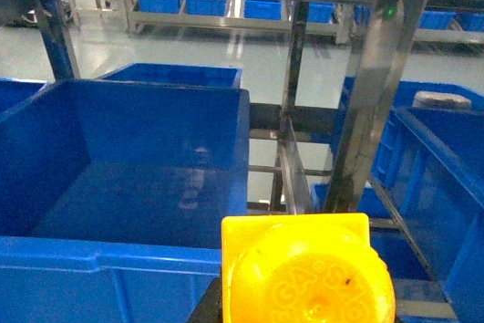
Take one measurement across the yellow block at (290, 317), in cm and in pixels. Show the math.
Real size ≈ 3.3 cm
Edges: (223, 319), (394, 315)
Size in the image = √((394 - 223)² + (319 - 315)²) = 171 px
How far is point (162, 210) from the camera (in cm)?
64.1
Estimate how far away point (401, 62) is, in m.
0.307
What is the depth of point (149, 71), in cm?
106.0
